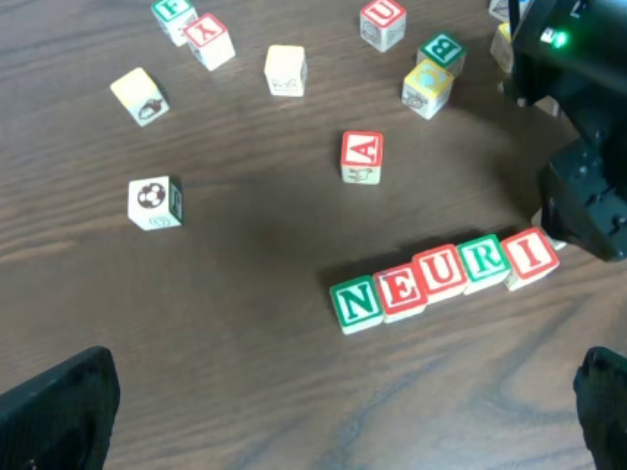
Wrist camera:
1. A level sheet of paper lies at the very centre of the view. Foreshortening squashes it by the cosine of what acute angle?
21 deg
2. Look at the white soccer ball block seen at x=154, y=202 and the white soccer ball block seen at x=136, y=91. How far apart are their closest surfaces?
0.07 metres
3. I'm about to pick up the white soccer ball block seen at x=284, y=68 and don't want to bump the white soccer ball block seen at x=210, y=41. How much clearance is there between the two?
0.04 metres
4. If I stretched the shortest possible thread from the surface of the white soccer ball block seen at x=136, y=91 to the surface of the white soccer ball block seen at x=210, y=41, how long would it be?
0.05 metres
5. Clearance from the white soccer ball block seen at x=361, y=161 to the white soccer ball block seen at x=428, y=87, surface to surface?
0.05 metres
